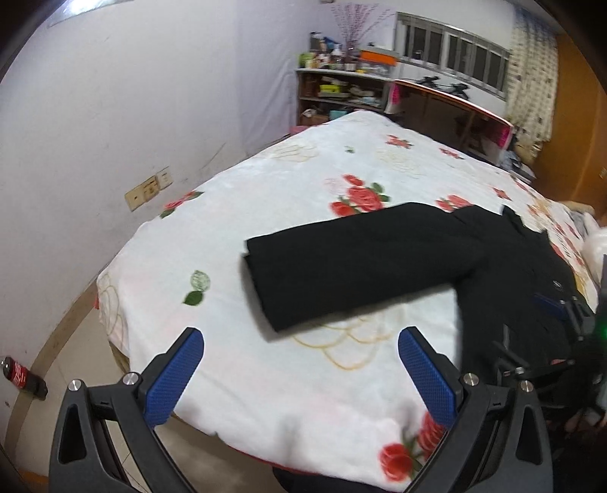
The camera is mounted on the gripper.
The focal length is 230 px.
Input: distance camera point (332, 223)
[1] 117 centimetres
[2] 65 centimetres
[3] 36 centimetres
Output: 3
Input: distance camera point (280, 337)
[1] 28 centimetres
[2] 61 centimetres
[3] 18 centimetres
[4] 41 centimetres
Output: 1
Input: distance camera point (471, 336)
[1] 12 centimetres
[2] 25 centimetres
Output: 2
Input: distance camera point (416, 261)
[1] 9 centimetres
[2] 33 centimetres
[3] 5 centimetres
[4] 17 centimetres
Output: 2
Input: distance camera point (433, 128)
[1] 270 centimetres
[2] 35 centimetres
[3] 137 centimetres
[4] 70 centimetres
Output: 3
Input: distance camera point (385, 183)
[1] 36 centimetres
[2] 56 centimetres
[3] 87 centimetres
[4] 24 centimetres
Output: 2
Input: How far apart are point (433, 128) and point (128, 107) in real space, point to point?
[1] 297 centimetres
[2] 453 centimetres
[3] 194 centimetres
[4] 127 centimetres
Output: 3
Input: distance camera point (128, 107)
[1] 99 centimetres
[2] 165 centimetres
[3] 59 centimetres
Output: 3
